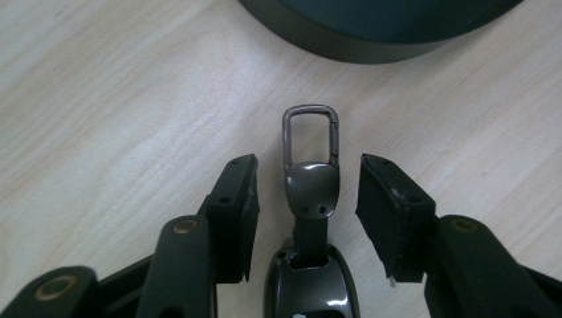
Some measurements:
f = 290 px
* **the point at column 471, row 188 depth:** 138 mm
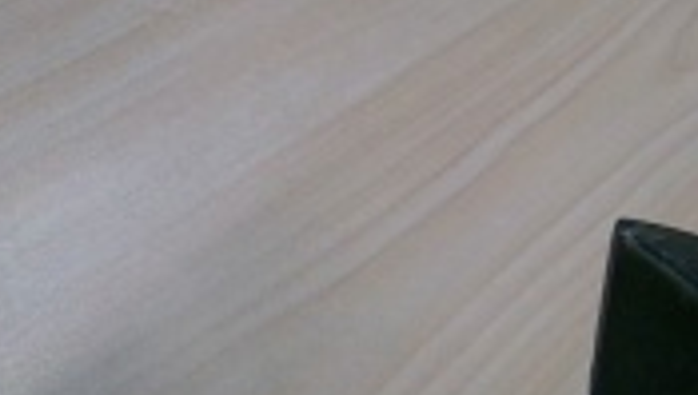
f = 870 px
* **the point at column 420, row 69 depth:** 197 mm
